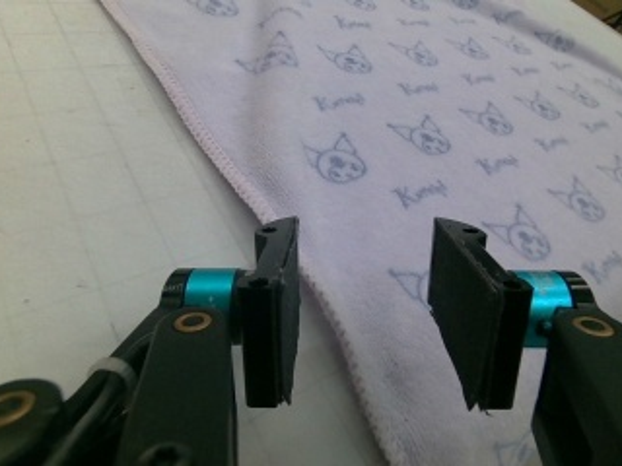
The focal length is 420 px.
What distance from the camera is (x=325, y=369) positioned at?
0.364ft

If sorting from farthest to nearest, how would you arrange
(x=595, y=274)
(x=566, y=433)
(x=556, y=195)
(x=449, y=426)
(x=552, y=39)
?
(x=552, y=39)
(x=556, y=195)
(x=595, y=274)
(x=449, y=426)
(x=566, y=433)

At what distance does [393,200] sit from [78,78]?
0.126m

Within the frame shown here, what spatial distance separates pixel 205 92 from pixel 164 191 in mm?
58

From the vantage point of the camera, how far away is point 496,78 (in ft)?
0.857

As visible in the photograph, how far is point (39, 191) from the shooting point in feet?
0.409

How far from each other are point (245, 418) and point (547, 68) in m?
0.319

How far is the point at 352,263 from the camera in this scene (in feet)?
0.418

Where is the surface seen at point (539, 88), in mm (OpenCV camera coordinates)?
(151, -96, 272)

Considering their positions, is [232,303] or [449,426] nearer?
[232,303]

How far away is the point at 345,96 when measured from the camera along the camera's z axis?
19.7cm

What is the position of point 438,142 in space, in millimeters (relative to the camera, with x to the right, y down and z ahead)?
(59, -42, 195)

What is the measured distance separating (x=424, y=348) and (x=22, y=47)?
0.178 meters

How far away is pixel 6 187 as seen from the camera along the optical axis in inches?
4.83

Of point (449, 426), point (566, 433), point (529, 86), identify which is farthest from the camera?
point (529, 86)

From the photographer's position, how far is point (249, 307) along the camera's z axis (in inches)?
2.75

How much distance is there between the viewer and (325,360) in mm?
109

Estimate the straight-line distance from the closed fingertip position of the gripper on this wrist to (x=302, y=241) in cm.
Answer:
2.3

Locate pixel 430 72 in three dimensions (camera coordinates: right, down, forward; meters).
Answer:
(0.068, -0.091, 0.236)

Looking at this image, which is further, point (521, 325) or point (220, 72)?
point (220, 72)

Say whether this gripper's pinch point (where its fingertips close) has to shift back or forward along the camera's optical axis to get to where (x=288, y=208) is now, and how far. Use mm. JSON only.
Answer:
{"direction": "forward", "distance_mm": 29}

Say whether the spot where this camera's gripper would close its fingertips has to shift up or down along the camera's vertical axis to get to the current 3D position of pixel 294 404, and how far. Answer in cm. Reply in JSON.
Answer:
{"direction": "down", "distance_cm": 3.6}

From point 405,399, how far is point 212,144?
10.8 cm

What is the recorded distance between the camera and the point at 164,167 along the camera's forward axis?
14.3 cm

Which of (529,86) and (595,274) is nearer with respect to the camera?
(595,274)

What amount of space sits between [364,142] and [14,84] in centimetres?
13.0

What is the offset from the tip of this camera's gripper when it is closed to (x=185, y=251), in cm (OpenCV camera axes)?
(-5.0, -0.2, 1.2)
